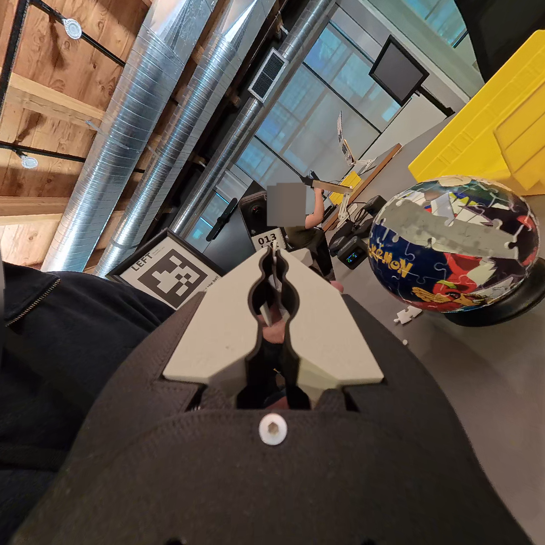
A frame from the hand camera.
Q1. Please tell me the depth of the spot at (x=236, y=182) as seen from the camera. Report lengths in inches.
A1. 191.1

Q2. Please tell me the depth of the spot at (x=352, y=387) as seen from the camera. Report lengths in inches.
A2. 2.5

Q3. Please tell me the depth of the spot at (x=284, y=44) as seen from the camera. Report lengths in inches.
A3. 144.3

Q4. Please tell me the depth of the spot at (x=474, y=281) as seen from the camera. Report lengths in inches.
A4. 6.7

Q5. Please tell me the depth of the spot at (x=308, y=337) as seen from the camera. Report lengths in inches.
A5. 3.0

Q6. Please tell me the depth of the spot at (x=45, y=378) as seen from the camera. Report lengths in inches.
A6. 8.7

